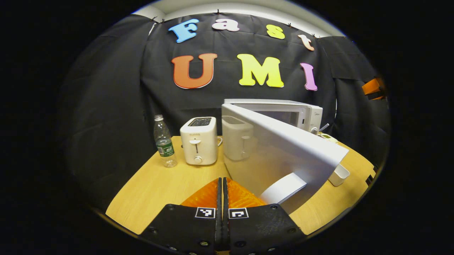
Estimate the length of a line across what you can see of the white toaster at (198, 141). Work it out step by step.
True span ≈ 12.2 cm
Edge pixels: (181, 142), (217, 140)
Apparent span = √((217 − 181)² + (142 − 140)²) = 36 px
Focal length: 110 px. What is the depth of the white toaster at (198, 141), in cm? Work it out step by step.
Depth = focal length × true span ÷ apparent span = 110 × 12.2 ÷ 36 = 37.3 cm
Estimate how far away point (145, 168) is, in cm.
32.7
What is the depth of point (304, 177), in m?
0.080
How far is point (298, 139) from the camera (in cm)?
9.4
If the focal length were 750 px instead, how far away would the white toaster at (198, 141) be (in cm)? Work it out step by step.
Depth = focal length × true span ÷ apparent span = 750 × 12.2 ÷ 36 = 254.2 cm
